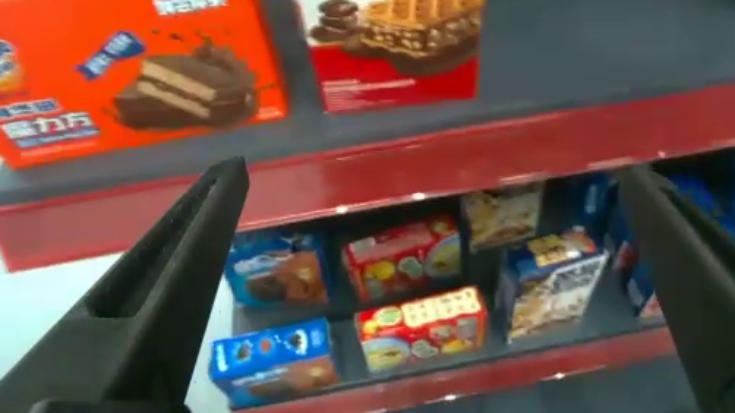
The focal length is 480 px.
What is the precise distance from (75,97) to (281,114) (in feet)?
0.364

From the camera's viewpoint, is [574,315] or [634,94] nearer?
[634,94]

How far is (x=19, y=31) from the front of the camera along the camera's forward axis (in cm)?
23.8

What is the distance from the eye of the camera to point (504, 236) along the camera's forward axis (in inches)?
26.32

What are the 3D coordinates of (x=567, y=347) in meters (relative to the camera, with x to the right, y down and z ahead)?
(0.255, 0.179, 0.594)

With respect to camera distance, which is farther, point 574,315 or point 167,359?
point 574,315

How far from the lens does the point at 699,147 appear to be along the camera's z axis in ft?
0.983

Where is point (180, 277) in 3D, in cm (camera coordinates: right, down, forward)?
(-3.5, 1.3, 9.2)

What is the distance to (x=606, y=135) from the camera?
291 millimetres

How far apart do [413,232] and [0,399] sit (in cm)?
55.9

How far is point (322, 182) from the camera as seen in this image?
0.948 ft

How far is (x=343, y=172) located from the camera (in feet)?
0.943

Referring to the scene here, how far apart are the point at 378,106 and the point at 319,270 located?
0.368 meters

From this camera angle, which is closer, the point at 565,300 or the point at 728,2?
the point at 728,2

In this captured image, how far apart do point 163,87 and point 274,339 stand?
348mm

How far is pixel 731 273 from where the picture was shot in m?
0.087

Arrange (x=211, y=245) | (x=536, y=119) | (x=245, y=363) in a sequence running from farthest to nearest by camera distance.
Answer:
(x=245, y=363), (x=536, y=119), (x=211, y=245)

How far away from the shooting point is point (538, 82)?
0.303m

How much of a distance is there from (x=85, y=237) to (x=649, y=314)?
622mm

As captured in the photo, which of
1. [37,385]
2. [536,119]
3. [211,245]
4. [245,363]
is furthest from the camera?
[245,363]

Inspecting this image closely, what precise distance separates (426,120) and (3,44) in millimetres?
221

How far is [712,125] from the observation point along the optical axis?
29.4 centimetres

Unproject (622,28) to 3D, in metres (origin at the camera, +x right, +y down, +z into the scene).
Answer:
(0.185, -0.129, 0.334)
